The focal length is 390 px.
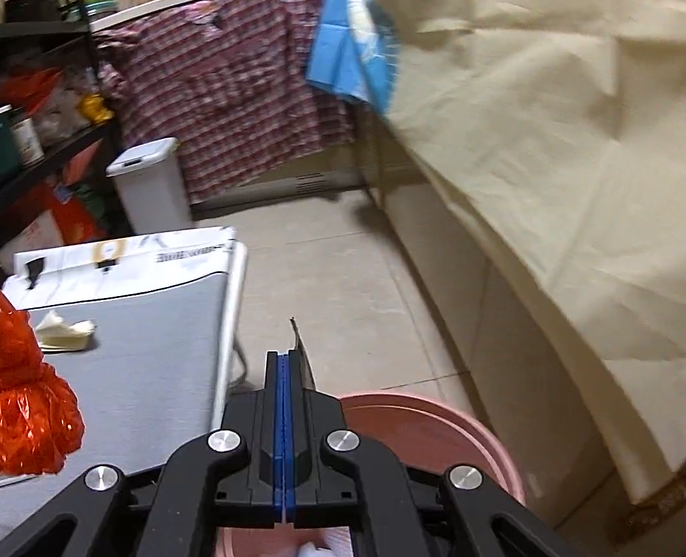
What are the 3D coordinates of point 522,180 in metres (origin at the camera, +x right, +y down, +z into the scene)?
(0.130, -0.067, 0.254)

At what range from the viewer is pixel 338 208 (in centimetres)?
134.0

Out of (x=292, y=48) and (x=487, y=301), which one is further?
(x=292, y=48)

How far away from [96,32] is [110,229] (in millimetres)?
700

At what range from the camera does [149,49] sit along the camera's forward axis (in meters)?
1.001

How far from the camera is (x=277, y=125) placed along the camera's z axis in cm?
123.1

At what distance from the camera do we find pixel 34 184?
665 mm

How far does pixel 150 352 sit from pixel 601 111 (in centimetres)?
43.7

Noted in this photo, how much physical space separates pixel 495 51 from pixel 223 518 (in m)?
0.344

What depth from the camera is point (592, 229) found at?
17.7 centimetres

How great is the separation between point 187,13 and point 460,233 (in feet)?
3.571

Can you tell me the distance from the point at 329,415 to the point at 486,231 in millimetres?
264

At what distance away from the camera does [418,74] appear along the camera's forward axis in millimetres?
428

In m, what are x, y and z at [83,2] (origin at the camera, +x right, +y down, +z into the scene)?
(-0.809, -0.922, 0.837)

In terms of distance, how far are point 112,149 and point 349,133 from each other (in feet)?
2.680

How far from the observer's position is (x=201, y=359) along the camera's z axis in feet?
1.171

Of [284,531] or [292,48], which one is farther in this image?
[292,48]

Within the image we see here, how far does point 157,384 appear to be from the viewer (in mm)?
335

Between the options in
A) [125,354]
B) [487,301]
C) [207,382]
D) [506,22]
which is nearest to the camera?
[506,22]

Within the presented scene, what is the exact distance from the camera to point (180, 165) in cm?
123.2

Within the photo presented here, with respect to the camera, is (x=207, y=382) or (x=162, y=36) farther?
(x=162, y=36)

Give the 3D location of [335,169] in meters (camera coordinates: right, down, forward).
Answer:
(-0.021, -0.400, 1.407)

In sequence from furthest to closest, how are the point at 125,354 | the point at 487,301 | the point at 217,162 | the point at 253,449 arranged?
the point at 217,162
the point at 487,301
the point at 125,354
the point at 253,449
